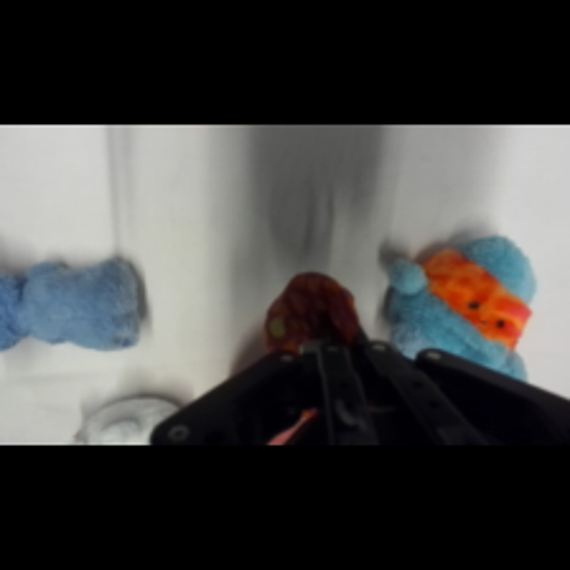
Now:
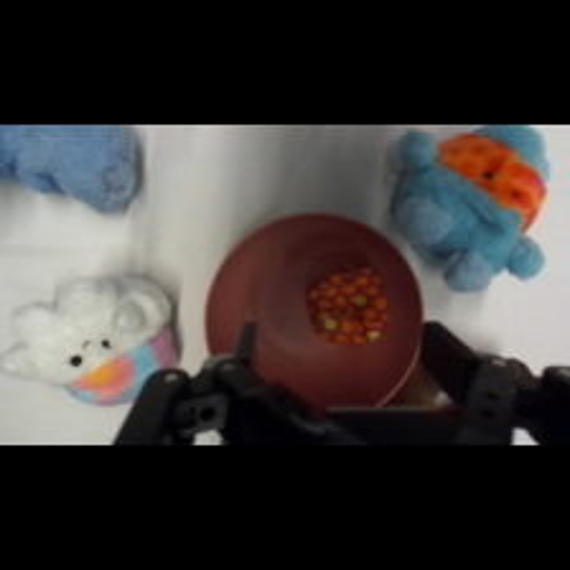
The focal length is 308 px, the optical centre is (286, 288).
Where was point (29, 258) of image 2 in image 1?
[53, 384]
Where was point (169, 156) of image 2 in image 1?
[168, 285]
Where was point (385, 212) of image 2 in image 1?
[379, 313]
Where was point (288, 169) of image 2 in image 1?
[283, 285]
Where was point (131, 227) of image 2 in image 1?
[141, 350]
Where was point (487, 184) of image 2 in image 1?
[473, 315]
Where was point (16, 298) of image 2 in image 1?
[48, 418]
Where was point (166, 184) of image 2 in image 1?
[169, 310]
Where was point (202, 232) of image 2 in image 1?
[207, 348]
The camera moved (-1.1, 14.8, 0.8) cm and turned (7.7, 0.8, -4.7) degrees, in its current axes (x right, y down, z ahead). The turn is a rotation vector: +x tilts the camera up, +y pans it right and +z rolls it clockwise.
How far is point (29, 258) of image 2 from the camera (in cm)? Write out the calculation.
Match in image 1: (53, 384)
Lens distortion: small
Corrected for the turn = (53, 384) rotated by (-7.7, -0.8, 4.7) degrees = (25, 412)
Shift in y = 412 - 258 = 154 px
Pixels from centre = 412 - 288 = 124 px
Depth = (focal length * move down - pixels from centre * move ahead) / shift = (308 * 14.8 - 124 * 0.8) / 154 = (4558.4 - 99.2) / 154 = 4459.2 / 154 = 29.0 cm
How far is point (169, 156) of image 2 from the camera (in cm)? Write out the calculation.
Match in image 1: (168, 285)
Lens distortion: small
Corrected for the turn = (168, 285) rotated by (-7.7, -0.8, 4.7) degrees = (161, 317)
Shift in y = 317 - 156 = 161 px
Pixels from centre = 317 - 288 = 29 px
Depth = (focal length * move down - pixels from centre * move ahead) / shift = (308 * 14.8 - 29 * 0.8) / 161 = (4558.4 - 23.2) / 161 = 4535.2 / 161 = 28.2 cm
